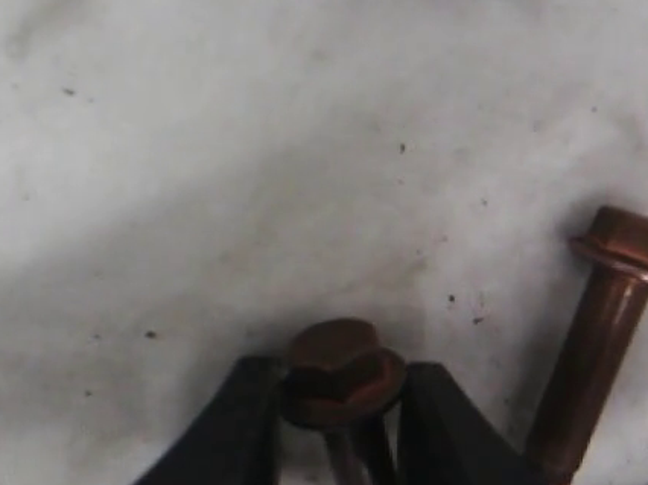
The camera is separated from the bolt seen at 339,371 by 103 mm.
The photo places pixel 181,285 at a depth of 103 mm.
Looking through the camera, pixel 318,447 is about 117 mm away.
